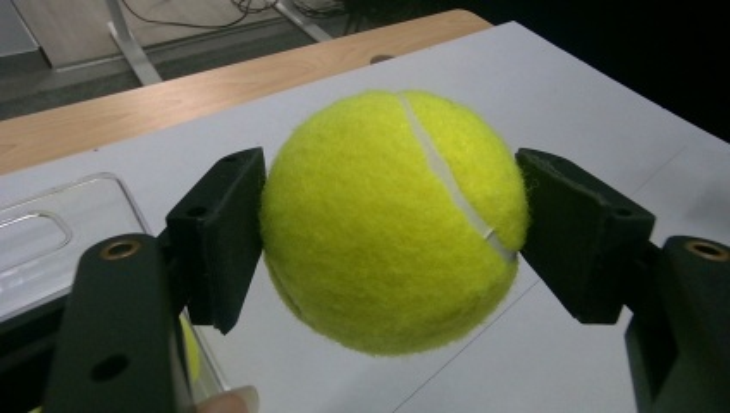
Given the surface at [500, 42] and the surface at [219, 370], return the one closer to the camera.
The surface at [219, 370].

For this image, determine the depth of the surface at [494, 286]. Answer in m.
Around 0.087 m.

Is it the surface at [336, 388] or the surface at [350, 207] that's farther from the camera?
The surface at [336, 388].

The surface at [49, 272] — depth (m)?
Around 0.238 m.

